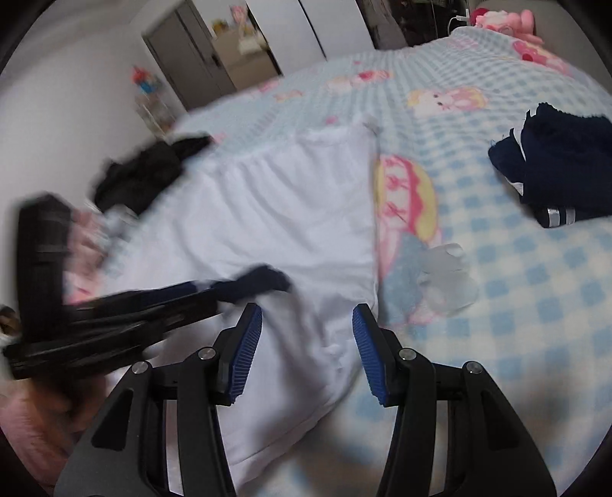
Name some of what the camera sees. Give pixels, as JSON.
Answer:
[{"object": "navy garment", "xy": [562, 172]}]

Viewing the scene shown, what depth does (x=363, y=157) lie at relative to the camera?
0.757 feet

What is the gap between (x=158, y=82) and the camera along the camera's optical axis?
1.859 m

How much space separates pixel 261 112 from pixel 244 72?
1.494 m

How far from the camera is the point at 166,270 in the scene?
259 mm

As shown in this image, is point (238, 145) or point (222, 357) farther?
point (238, 145)

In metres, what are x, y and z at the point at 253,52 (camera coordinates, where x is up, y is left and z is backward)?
(1.636, 0.427, -1.415)

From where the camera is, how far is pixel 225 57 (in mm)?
1468

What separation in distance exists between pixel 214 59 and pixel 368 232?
110.43 inches

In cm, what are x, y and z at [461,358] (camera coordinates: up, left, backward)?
(-6.2, -8.8, -10.0)

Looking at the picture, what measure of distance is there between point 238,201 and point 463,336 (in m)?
0.291

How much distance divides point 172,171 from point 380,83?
549 mm

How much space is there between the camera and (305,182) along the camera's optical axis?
270 mm

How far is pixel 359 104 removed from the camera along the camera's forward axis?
15.94 inches

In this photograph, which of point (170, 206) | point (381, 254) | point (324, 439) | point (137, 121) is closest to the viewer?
point (324, 439)

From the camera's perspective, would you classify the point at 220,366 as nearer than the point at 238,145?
Yes

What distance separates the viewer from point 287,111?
0.543 meters

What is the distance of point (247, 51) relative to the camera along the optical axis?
1400 mm
